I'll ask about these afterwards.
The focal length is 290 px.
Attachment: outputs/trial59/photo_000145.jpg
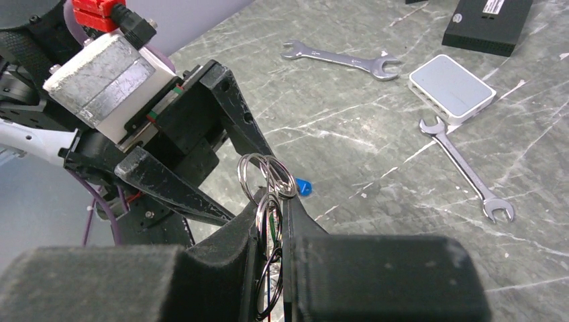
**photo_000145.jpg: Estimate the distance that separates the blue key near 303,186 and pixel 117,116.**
30.1 cm

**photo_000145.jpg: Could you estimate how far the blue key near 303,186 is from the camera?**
43.5 cm

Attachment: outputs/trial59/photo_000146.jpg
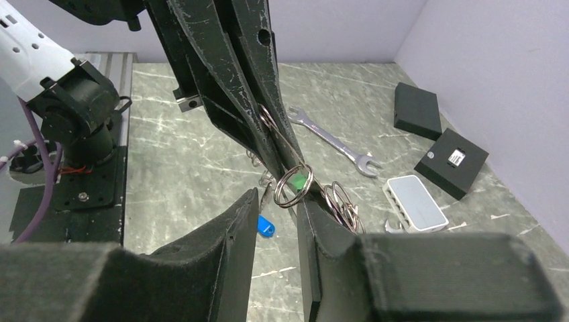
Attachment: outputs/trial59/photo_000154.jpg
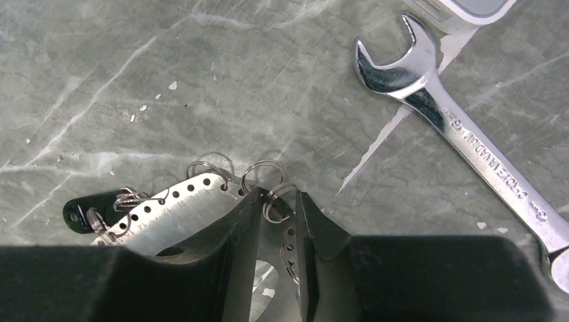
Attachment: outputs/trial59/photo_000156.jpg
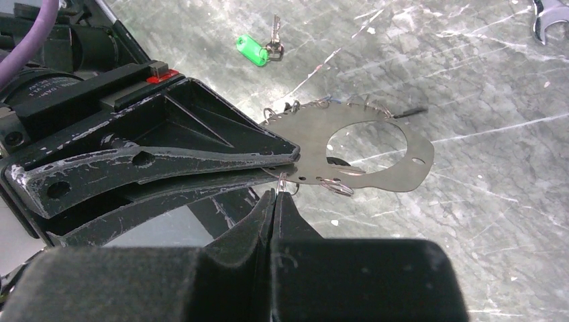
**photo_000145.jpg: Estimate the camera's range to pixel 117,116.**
16.6 cm

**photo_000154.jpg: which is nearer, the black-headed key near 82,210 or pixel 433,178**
pixel 433,178

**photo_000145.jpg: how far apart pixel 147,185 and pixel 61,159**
29.5 cm

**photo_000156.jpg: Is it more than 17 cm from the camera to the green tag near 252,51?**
yes

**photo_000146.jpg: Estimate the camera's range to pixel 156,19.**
15.9 cm

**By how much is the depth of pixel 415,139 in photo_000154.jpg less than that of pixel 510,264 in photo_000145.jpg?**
19.4 cm

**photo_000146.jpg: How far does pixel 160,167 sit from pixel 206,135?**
10.2 cm

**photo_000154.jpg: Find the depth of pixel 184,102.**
14.9 cm

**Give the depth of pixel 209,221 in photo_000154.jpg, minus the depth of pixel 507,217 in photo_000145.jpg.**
-19.1 cm

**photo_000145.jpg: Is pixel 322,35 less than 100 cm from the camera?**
yes

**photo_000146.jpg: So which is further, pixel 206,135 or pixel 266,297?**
pixel 206,135

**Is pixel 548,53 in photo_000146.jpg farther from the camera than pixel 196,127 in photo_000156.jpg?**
yes

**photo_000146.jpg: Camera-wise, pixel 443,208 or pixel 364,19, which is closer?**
pixel 443,208

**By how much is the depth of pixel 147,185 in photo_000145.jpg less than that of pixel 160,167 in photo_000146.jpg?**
28.5 cm

